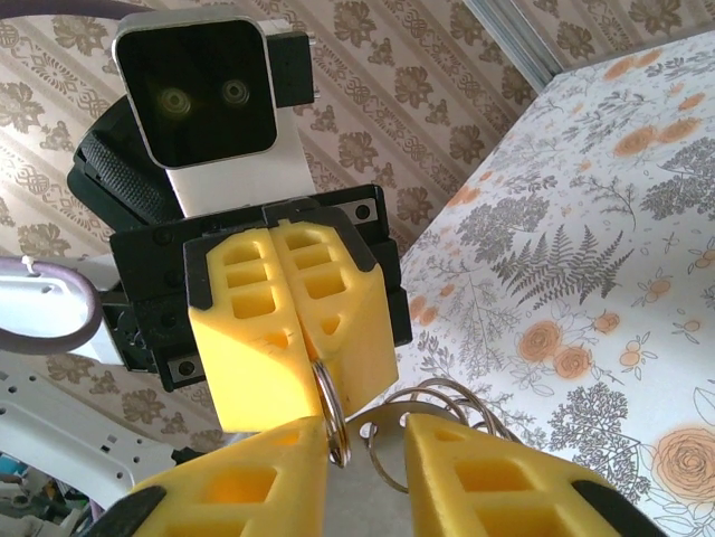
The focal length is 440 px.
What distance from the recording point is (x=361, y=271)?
0.383ft

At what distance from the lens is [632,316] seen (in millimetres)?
317

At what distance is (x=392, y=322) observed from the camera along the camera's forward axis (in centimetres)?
17.4

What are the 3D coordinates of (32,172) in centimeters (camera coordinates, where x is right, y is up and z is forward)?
(-47.4, 13.8, 62.4)

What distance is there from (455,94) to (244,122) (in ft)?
2.24

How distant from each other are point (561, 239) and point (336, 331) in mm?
393

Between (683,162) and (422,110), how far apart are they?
0.44m

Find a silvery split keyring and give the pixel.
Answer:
(333, 412)

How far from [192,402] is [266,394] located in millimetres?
738

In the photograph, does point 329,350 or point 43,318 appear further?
point 43,318

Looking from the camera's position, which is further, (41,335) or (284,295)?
(41,335)

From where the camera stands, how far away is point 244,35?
12.8cm

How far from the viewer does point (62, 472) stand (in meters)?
0.37

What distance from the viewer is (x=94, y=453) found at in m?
0.39

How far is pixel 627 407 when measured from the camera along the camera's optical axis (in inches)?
10.93

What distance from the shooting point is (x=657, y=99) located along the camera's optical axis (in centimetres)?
45.8

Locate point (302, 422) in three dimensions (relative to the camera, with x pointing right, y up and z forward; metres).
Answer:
(-0.011, -0.030, 0.085)

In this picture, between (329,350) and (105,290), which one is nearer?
(329,350)
